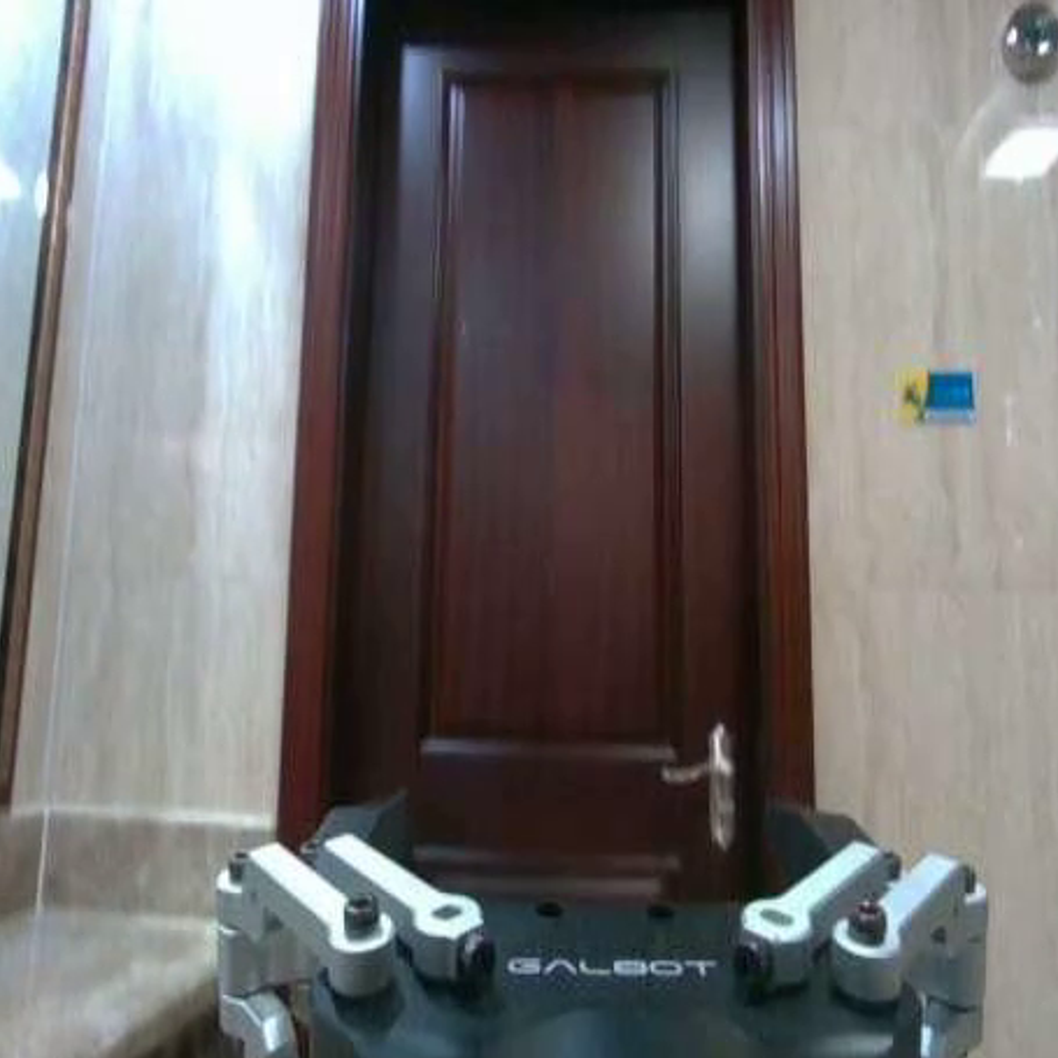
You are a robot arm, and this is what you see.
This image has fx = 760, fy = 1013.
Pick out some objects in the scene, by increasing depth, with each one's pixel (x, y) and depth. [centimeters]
blue and yellow sticker: [928, 396], 126.7 cm
dark red wooden door: [547, 587], 133.9 cm

